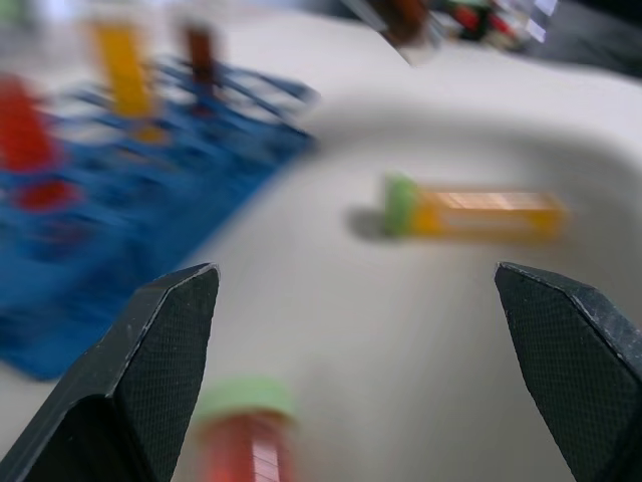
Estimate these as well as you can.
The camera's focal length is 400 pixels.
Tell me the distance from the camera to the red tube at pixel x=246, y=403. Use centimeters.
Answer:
Around 12.1 centimetres.
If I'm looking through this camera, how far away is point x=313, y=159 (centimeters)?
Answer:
Around 29.7 centimetres.
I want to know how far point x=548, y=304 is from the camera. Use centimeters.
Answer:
Around 7.8 centimetres.
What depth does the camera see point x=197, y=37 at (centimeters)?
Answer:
Around 26.5 centimetres.
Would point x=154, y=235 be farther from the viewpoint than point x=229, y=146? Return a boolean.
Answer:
False
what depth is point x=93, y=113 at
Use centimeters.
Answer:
Around 23.3 centimetres.
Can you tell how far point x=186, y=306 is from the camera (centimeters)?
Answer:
Around 7.9 centimetres.
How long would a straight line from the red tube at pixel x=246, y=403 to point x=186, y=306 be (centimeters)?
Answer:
Around 5.6 centimetres.
